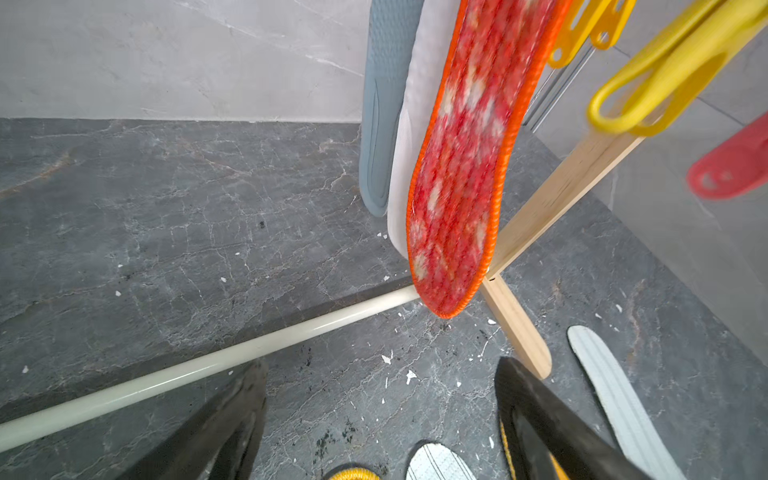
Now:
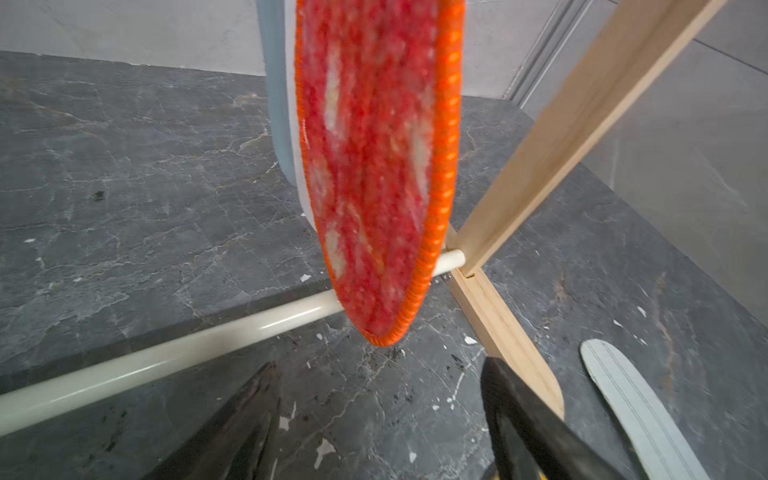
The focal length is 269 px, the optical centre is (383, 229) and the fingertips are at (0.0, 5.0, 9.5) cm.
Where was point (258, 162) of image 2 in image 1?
[344, 196]
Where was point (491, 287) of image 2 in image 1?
[506, 287]
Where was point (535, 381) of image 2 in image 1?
[533, 349]
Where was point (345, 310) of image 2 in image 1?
[421, 299]
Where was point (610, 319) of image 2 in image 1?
[593, 312]
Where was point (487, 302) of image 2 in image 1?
[503, 297]
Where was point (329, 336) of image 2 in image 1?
[405, 314]
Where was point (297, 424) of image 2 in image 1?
[395, 361]
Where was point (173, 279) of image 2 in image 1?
[314, 278]
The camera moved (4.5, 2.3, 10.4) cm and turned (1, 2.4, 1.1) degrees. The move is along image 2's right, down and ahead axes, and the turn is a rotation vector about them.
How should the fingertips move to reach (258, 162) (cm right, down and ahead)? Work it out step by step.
Same point in image 1: (344, 196)
Lens distortion: small
Corrected for the turn = (344, 196) rotated by (-1, -2.4, -1.1) degrees = (332, 201)
Shift in x = 332 − 258 = 74 px
Pixels from centre = 332 − 383 = -51 px
Depth = (focal length × move right − pixels from centre × move ahead) ÷ shift = (269 × 4.5 − (-51) × 10.4) ÷ 74 = (1210.5 − (-530.4)) ÷ 74 = 1740.9 ÷ 74 = 23.5 cm
Right of the camera ≈ -10.9 cm
Down from the camera ≈ -5.5 cm
From the fingertips = (right, down, depth) − fingertips = (-10.9, -5.5, 23.5) − (0.0, 5.0, 9.5) = (-10.9, -10.5, 14.0) cm
Between the fingers? no
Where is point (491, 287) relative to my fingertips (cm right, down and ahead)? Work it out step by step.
Same point in image 1: (506, 287)
Lens distortion: small
Corrected for the turn = (506, 287) rotated by (-1, -2.4, -1.1) degrees = (494, 289)
Shift in x = 494 − 491 = 3 px, too small to triangulate
Depth ≈ 20.9 cm
Right of the camera ≈ 8.4 cm
Down from the camera ≈ 4.2 cm
From the fingertips = (right, down, depth) − fingertips = (8.4, 4.2, 20.9) − (0.0, 5.0, 9.5) = (8.4, -0.8, 11.4) cm
Between the fingers? no
